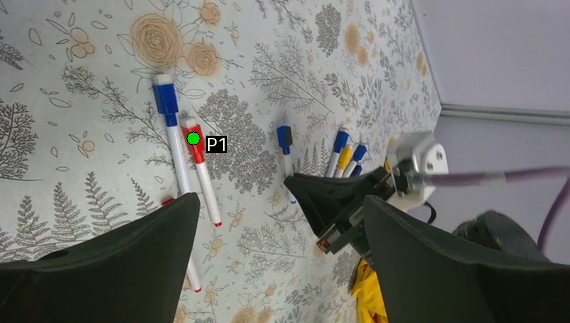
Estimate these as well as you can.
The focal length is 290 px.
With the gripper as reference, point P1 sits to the left.
